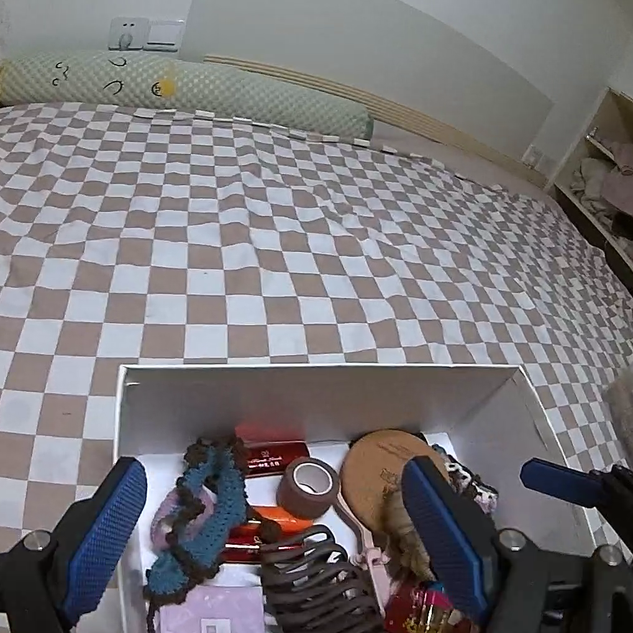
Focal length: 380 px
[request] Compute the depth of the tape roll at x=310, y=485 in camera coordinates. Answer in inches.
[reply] Estimated at 10.3 in.
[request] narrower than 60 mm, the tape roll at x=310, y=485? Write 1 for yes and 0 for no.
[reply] 1
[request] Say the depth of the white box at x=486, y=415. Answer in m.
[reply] It's about 0.311 m away.
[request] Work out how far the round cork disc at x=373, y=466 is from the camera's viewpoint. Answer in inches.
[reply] Depth: 11.5 in.
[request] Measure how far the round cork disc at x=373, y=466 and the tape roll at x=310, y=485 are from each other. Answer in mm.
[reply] Roughly 62 mm in a straight line.
